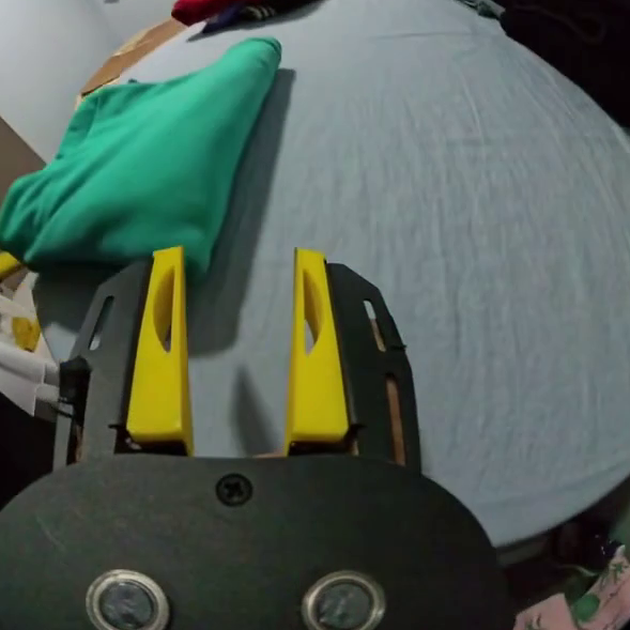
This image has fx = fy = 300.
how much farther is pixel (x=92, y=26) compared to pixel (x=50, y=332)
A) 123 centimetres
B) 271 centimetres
A)

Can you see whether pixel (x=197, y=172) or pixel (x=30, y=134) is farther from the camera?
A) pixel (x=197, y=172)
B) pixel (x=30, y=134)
B)

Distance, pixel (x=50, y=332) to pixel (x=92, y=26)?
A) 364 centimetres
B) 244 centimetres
A)

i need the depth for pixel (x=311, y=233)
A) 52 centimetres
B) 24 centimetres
B)

